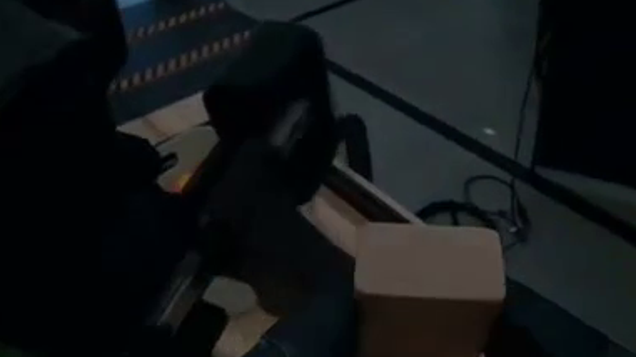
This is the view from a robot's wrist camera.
For this image, determine the depth of point (189,49).
8.9 ft
point (348,0) vs point (538,114), which is further away
point (348,0)
does point (338,274) exceed 0.75 ft in distance from the camera
Yes or no?
no
